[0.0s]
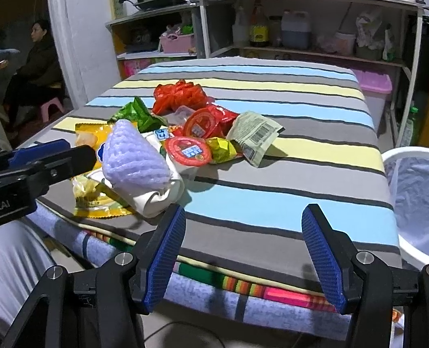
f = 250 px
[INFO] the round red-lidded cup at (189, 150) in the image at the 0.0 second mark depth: 25 cm.
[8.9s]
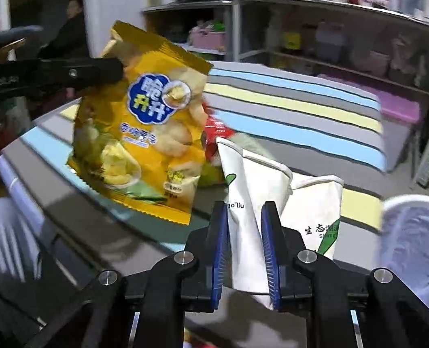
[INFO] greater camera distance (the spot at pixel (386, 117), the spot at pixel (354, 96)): The spot at pixel (386, 117).
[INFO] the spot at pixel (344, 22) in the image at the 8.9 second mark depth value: 99 cm.
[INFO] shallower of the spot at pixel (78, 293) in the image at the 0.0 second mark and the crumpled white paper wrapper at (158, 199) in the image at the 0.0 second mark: The spot at pixel (78, 293) in the image at the 0.0 second mark.
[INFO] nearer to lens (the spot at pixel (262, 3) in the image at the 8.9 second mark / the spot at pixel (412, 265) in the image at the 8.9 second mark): The spot at pixel (412, 265) in the image at the 8.9 second mark.
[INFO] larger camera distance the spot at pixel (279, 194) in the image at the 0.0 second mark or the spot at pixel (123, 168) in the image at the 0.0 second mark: The spot at pixel (279, 194) in the image at the 0.0 second mark.
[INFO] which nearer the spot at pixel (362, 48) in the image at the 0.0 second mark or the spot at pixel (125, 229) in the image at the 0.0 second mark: The spot at pixel (125, 229) in the image at the 0.0 second mark.
